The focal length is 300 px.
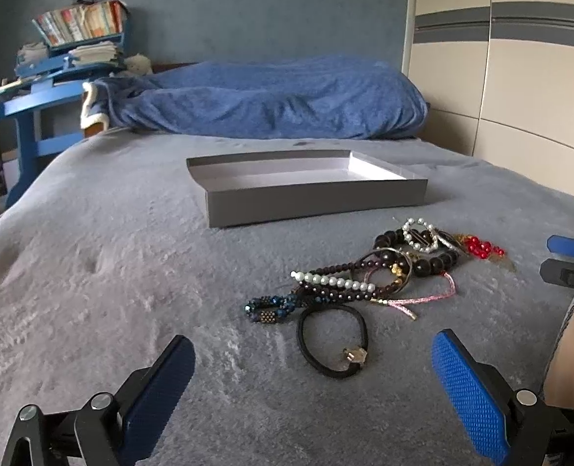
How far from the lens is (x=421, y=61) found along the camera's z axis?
5.901 feet

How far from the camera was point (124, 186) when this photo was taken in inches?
16.27

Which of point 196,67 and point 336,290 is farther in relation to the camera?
point 196,67

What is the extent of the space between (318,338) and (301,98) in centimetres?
115.6

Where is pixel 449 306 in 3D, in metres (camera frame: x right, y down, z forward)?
(0.111, 0.050, 0.182)

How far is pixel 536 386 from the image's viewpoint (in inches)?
4.11

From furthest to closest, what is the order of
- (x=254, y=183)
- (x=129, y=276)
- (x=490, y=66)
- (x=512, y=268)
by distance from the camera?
(x=490, y=66) → (x=254, y=183) → (x=512, y=268) → (x=129, y=276)

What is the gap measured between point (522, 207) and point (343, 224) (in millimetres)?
403

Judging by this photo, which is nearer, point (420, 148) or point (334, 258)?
point (334, 258)

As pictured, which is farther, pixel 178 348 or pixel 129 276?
pixel 129 276

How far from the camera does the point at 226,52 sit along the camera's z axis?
161.7 cm

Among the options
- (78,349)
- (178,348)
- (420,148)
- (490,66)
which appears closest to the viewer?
(178,348)

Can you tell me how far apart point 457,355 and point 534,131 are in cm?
158.7

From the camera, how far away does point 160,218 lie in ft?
1.019

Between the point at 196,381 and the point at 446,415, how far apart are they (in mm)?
117

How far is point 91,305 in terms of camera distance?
169mm

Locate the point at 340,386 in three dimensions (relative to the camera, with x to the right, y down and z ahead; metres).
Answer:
(0.024, 0.071, 0.126)

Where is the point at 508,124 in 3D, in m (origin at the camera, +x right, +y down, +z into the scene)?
(1.137, -0.600, 1.199)

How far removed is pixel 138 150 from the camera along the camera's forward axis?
2.314 feet

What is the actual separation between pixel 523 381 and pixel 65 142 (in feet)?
6.633

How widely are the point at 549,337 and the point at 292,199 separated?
261 mm

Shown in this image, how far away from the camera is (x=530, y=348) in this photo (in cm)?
13.3

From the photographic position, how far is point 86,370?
12.1cm
